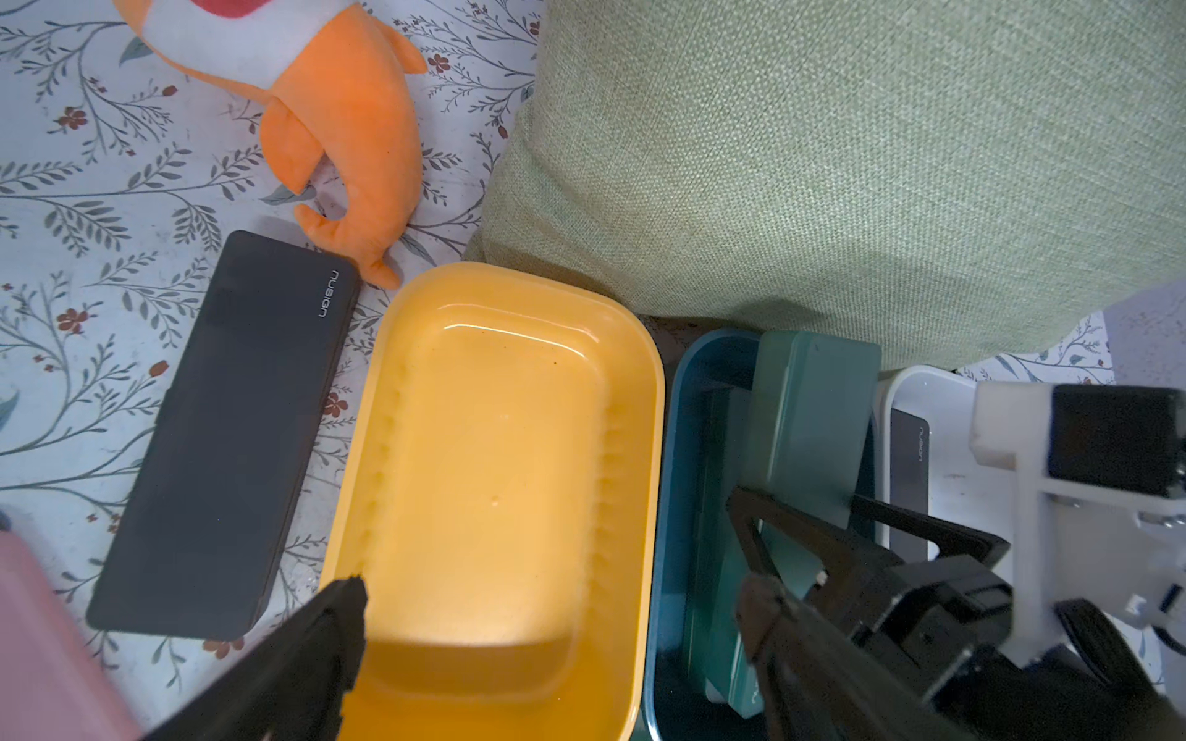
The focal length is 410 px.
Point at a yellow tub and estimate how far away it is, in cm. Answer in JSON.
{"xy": [496, 515], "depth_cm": 26.6}
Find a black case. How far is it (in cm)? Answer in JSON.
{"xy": [195, 551], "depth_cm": 21.1}
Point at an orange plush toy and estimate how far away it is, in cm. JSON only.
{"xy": [311, 57], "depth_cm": 21.6}
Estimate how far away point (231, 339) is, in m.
0.229
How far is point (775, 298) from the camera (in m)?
0.239
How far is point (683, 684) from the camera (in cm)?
27.4
